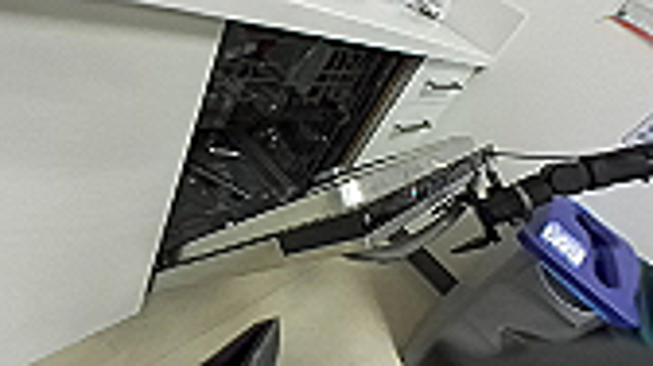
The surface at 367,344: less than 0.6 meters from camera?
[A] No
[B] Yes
A
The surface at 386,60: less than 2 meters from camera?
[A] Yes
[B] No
A
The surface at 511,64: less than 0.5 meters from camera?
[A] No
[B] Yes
A
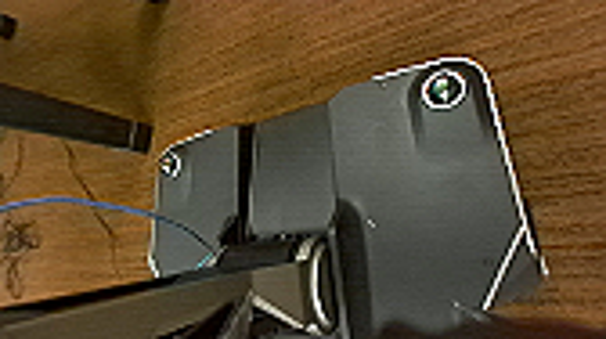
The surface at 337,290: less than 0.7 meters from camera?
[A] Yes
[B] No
A
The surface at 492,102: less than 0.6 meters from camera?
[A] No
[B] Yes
B
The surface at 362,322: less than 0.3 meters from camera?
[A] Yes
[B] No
B
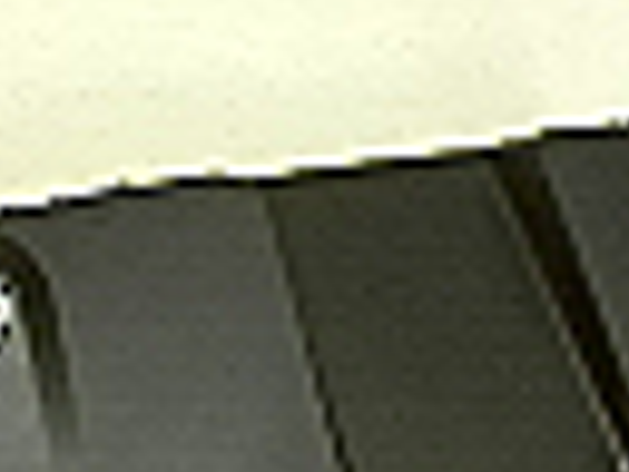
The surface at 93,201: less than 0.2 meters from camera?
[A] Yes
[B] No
B
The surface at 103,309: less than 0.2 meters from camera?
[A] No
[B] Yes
A
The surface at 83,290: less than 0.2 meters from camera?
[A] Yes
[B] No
B
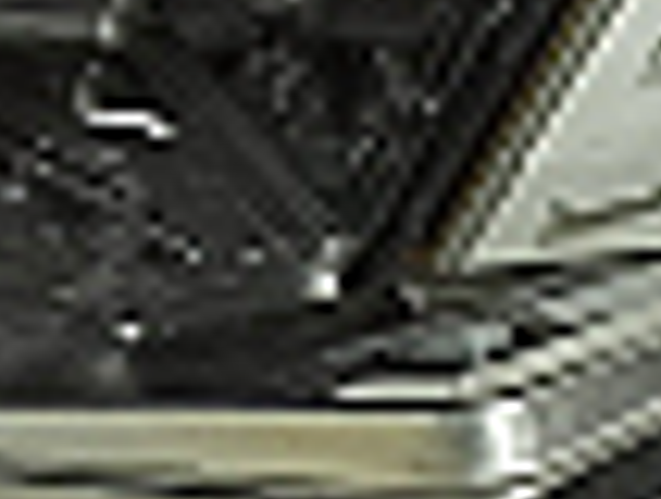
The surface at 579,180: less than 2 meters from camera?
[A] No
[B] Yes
B
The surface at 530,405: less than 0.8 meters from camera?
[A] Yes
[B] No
A
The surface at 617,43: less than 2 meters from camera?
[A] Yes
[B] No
A
